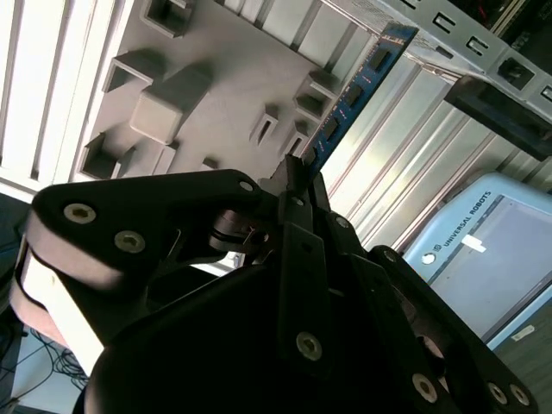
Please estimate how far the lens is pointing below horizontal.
~58 degrees.
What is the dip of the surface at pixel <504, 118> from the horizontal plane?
~50 degrees.
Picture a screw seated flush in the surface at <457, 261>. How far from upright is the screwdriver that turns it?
~8 degrees.
